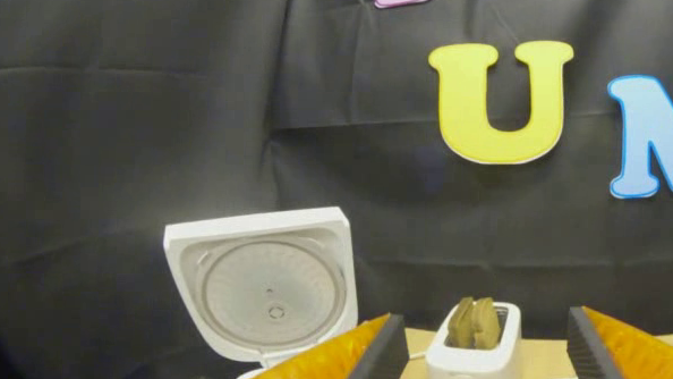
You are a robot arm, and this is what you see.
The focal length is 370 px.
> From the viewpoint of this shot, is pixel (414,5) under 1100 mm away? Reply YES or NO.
YES.
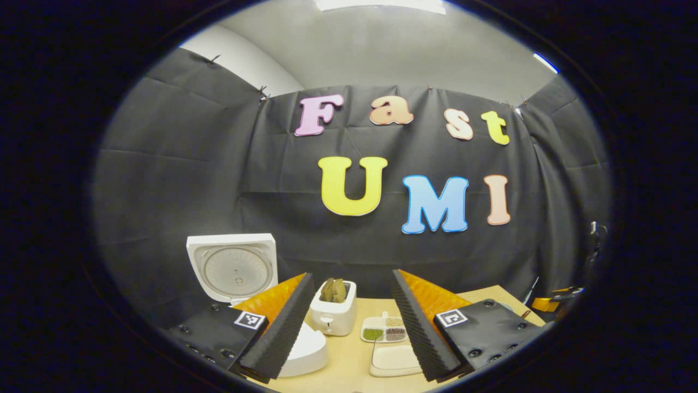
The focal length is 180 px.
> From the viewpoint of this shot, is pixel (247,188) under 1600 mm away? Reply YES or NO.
YES.
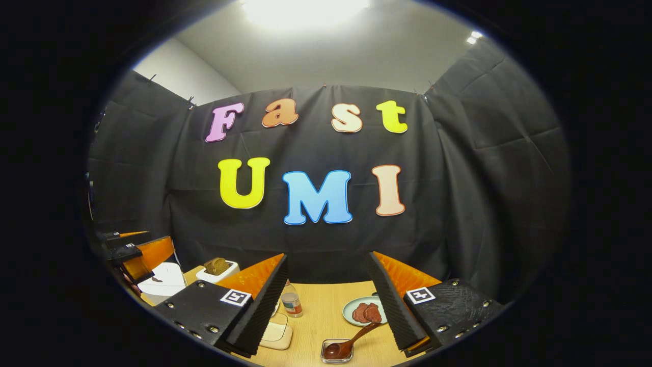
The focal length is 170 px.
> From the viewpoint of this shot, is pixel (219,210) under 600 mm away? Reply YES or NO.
NO.
